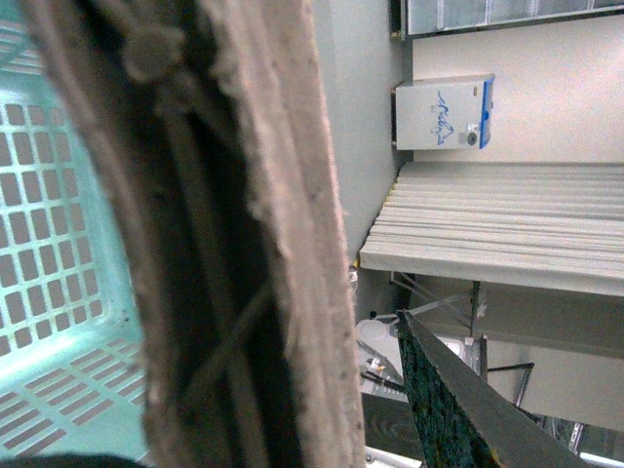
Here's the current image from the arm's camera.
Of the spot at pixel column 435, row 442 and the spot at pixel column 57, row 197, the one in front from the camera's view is the spot at pixel column 435, row 442.
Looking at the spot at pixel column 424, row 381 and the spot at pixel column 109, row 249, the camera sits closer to the spot at pixel column 424, row 381.
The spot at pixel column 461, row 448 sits 7.0 cm from the camera.
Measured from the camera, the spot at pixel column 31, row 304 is 28.7 cm away.
